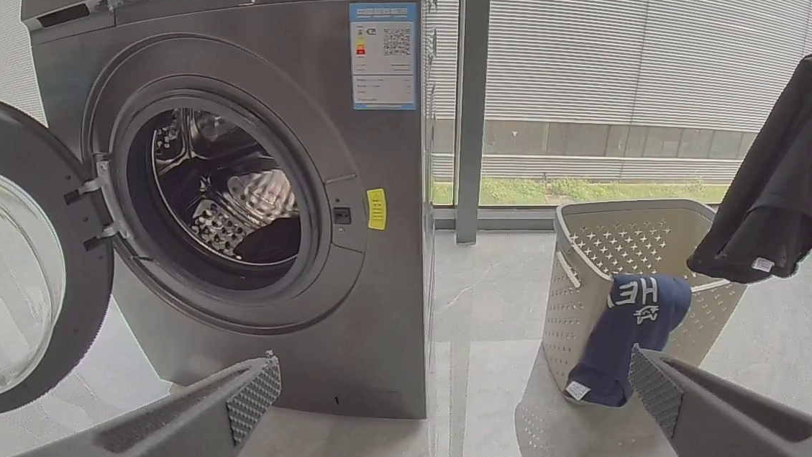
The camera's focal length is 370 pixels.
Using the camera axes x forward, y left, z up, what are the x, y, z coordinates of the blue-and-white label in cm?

35.0, 6.2, 14.6

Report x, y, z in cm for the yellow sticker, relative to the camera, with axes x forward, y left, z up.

42.5, 8.5, -2.4

